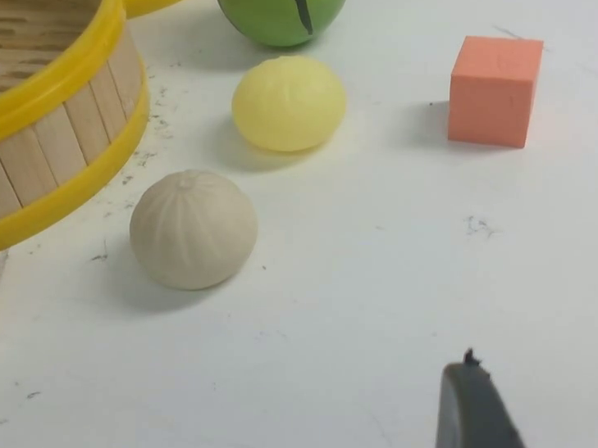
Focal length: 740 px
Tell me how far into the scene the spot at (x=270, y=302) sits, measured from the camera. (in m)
Close to 0.288 m.
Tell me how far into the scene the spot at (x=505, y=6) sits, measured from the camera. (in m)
Close to 0.435 m.
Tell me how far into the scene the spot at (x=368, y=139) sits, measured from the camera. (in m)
Close to 0.358 m.
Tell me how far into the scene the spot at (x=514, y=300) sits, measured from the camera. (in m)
Close to 0.278 m.
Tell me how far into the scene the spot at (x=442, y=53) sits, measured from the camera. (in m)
Close to 0.407 m.
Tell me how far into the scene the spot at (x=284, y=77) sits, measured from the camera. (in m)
Close to 0.341 m.
